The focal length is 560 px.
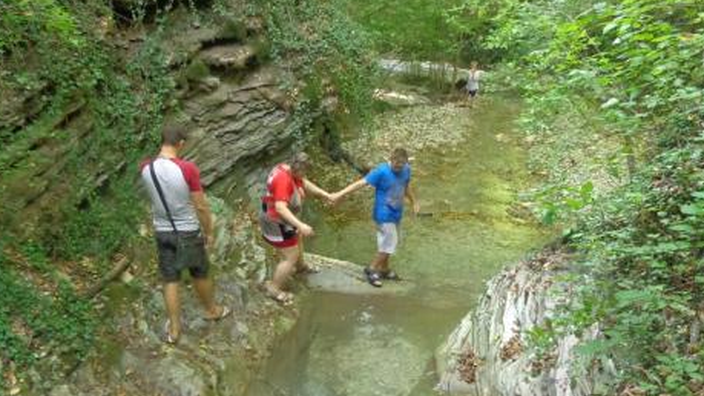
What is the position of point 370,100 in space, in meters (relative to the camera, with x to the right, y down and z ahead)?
(0.36, -1.93, 11.13)

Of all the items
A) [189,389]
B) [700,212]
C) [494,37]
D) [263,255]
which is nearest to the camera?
[700,212]

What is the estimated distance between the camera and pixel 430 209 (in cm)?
1237

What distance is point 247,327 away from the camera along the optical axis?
236 inches

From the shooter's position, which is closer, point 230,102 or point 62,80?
point 62,80

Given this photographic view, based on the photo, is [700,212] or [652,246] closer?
[700,212]

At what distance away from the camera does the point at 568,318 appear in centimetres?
345

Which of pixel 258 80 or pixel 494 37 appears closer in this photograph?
pixel 258 80

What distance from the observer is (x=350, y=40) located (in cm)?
1028

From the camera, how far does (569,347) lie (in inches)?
156

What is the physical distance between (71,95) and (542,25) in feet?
17.4

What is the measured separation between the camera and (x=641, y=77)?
4142 millimetres

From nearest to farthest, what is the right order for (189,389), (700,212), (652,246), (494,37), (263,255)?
(700,212), (652,246), (189,389), (263,255), (494,37)

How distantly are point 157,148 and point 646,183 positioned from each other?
5012 millimetres

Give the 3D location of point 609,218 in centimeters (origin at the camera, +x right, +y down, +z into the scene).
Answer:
(182, 15, 401)

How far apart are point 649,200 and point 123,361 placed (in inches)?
169

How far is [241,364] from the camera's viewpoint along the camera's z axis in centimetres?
553

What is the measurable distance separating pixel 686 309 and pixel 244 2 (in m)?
7.60

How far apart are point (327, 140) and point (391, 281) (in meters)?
5.64

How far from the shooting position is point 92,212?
18.0ft

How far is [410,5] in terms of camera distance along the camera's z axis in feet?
58.4

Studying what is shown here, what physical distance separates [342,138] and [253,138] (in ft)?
19.7

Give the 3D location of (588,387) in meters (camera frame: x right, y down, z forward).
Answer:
(1.46, 1.17, 3.50)
